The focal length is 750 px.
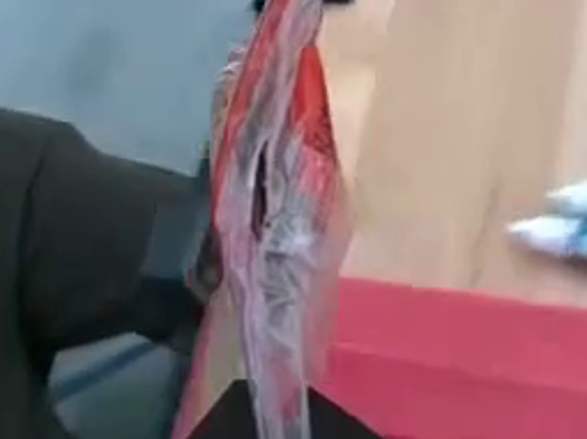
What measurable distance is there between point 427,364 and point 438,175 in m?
0.099

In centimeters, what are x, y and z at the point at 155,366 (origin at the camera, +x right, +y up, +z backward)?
(-23.6, -25.0, -122.8)

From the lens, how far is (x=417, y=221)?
0.366 metres

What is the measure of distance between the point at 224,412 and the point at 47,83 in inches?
65.41

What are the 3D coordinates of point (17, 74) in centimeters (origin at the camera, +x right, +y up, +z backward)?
(-63.5, 33.3, -166.7)

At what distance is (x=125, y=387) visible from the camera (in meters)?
1.220

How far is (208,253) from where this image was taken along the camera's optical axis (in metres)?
0.331

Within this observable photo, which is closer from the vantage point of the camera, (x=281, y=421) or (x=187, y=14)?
(x=281, y=421)

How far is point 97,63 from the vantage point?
5.312 ft

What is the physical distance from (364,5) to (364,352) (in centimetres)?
20.8

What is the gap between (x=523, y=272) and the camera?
34.3 centimetres

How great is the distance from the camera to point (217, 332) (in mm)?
299

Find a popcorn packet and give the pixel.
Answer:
[277, 230]

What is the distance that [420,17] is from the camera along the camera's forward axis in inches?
16.70

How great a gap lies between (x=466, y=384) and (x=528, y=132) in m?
0.129

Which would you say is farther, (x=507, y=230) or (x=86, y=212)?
(x=86, y=212)

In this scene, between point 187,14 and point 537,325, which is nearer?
point 537,325

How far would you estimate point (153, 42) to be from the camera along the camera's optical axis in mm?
1608
